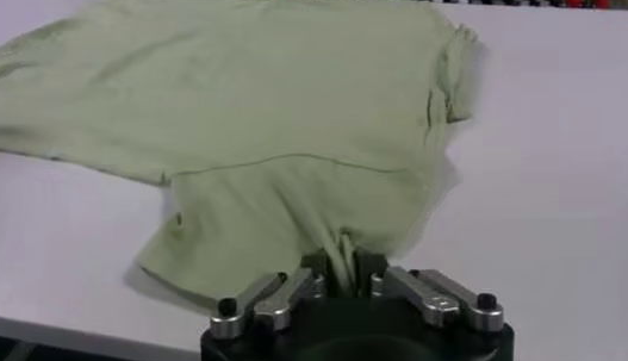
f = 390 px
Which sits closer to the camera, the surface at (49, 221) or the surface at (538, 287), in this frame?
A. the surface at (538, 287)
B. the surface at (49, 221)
A. the surface at (538, 287)
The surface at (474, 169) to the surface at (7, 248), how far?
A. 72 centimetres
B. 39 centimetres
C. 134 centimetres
B. 39 centimetres
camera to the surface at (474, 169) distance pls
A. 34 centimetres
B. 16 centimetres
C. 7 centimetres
A. 34 centimetres
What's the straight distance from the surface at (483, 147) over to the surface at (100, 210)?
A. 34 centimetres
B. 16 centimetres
A. 34 centimetres
